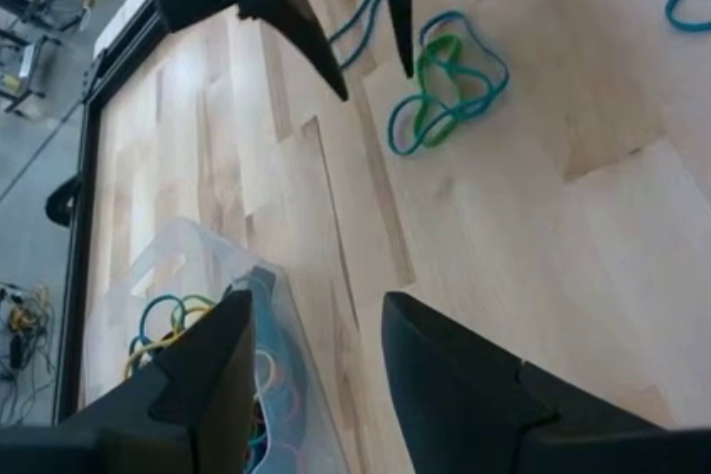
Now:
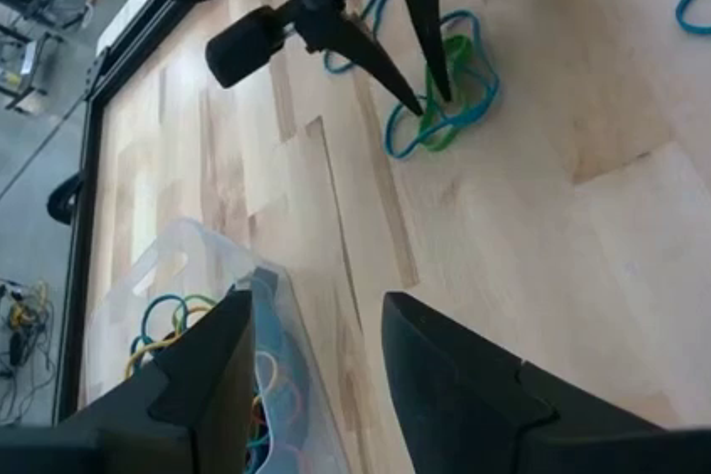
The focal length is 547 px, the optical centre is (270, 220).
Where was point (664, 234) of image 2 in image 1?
[656, 229]
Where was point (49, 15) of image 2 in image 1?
[47, 18]
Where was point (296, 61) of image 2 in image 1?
[291, 61]
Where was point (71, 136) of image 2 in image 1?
[69, 139]
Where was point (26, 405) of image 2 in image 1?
[27, 408]
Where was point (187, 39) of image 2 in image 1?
[184, 42]
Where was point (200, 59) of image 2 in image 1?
[195, 59]
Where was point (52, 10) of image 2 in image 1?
[50, 13]
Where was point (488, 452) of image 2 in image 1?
on the gripper
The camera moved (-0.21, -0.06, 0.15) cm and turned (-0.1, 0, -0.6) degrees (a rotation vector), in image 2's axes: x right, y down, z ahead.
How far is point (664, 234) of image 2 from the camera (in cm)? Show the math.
Match in image 1: (656, 229)
Lens distortion: small
Without the rotation = (656, 229) rotated by (0.1, 0, 0.6) degrees = (656, 232)
Shift in x = 656 - 664 = -8 px, too small to triangulate
Depth ≈ 21.7 cm
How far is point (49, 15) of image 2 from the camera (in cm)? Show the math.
Match in image 1: (47, 18)
Lens distortion: small
Without the rotation = (47, 18) rotated by (0.1, 0, 0.6) degrees = (49, 15)
Shift in x = 49 - 49 = 0 px, too small to triangulate
Depth ≈ 413.7 cm
